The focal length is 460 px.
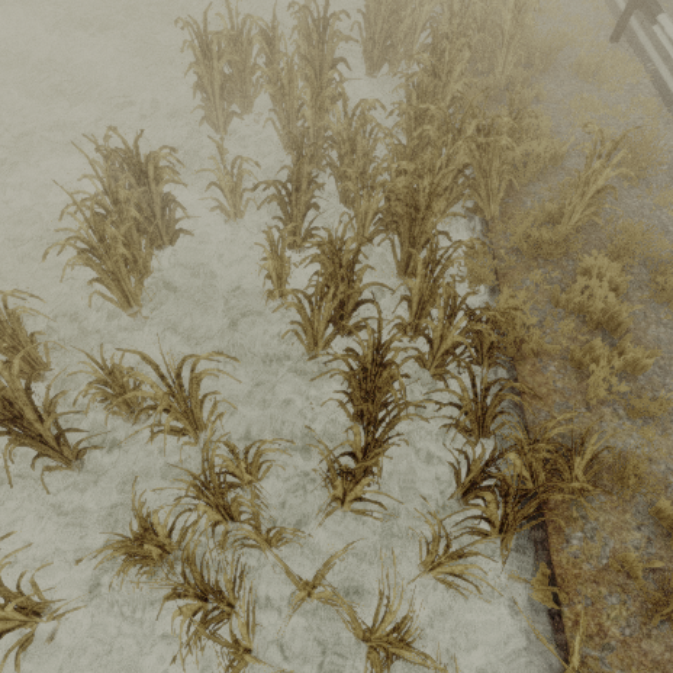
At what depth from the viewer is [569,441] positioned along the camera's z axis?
16.5ft

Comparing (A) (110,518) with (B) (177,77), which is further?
(B) (177,77)

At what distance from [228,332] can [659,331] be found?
549cm

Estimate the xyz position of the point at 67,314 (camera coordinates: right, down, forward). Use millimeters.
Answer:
(-3600, -275, 6159)

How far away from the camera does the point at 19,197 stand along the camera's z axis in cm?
740

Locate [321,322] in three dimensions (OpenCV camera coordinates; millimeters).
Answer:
(-179, -132, 5274)

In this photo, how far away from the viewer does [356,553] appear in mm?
4597

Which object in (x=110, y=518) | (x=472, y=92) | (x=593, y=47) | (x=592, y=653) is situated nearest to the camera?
(x=592, y=653)

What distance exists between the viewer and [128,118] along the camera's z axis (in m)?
8.79

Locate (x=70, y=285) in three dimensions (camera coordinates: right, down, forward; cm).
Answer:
(-371, -69, 645)

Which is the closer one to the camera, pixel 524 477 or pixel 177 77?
pixel 524 477

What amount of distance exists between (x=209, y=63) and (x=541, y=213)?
5465mm

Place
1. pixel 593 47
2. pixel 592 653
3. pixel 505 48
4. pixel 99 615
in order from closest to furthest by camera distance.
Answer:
pixel 592 653
pixel 99 615
pixel 505 48
pixel 593 47

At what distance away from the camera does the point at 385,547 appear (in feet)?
15.2

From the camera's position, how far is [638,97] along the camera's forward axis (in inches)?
362

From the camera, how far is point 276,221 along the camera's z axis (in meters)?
7.38

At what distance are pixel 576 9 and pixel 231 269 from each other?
428 inches

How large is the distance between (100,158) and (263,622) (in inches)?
302

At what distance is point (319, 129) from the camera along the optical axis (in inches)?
287

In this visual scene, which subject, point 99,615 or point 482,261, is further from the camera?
point 482,261

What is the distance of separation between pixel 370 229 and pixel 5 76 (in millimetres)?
8094

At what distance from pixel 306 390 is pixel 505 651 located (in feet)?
11.0

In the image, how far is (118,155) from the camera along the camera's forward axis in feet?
18.7
